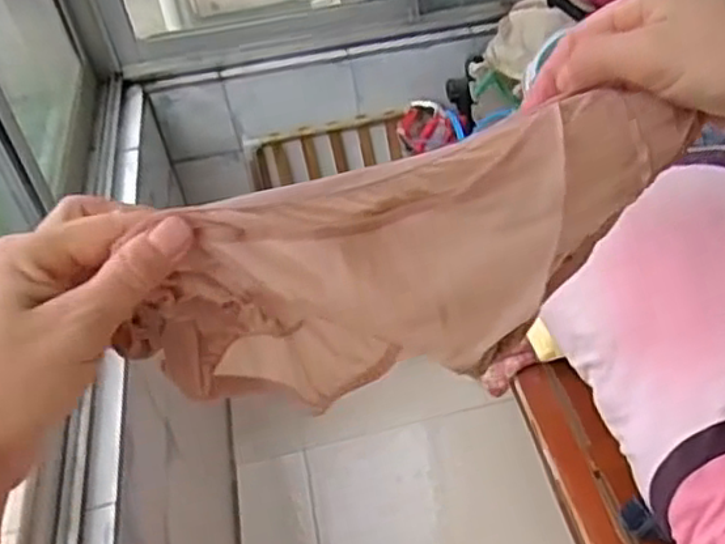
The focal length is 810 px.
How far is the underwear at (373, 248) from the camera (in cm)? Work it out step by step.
Edges: (114, 345), (642, 192)
Real span ≈ 24.9 cm
Span in the image = √((642 − 114)² + (345 − 192)²) = 550 px
Distance = focal length × real span ÷ span in the image = 810 × 24.9 ÷ 550 = 36.7 cm
